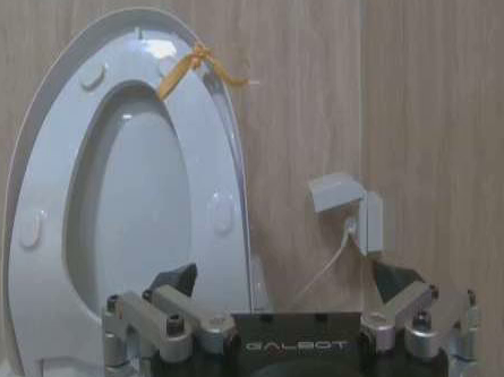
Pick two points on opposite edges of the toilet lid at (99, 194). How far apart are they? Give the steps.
Actual span ≈ 36.0 cm
Edges: (5, 202), (242, 184)
Span in pixels = √((242 - 5)² + (202 - 184)²) = 238 px
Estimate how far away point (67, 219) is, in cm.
57.1
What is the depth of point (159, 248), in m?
0.63
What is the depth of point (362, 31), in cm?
90.2
